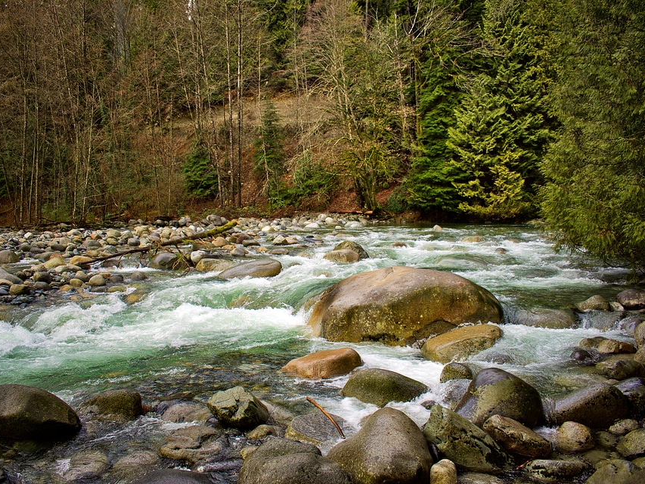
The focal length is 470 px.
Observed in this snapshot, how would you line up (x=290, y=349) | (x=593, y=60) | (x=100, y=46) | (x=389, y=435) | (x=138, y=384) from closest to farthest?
(x=389, y=435)
(x=138, y=384)
(x=290, y=349)
(x=593, y=60)
(x=100, y=46)

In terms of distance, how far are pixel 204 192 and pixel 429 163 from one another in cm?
1264

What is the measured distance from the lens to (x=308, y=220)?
65.9ft

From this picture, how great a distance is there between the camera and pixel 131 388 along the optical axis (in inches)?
192

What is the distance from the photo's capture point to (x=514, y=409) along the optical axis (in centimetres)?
399

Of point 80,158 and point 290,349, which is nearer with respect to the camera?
point 290,349

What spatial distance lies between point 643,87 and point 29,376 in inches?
348

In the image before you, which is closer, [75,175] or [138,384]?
[138,384]

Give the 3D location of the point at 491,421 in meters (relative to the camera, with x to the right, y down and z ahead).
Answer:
(1.36, 1.45, 3.80)

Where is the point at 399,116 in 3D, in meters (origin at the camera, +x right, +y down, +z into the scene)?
(3.19, -5.19, 19.41)

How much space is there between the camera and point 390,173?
20406 millimetres

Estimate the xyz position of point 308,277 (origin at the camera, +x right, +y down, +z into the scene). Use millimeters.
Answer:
(-279, 726, 9418)

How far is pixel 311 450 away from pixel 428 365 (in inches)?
91.8

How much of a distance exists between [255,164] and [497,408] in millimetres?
24068

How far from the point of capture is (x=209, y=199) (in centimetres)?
2603

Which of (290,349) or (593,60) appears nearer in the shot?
(290,349)

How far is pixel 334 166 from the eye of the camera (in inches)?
805

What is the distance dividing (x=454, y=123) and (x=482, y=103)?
1.56m

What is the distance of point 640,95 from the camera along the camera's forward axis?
6694mm

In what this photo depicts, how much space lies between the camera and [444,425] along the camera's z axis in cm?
363

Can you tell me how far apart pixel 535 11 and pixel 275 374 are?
19.7m

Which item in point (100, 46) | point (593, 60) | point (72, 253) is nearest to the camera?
point (593, 60)

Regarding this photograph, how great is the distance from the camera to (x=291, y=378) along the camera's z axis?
5.11m
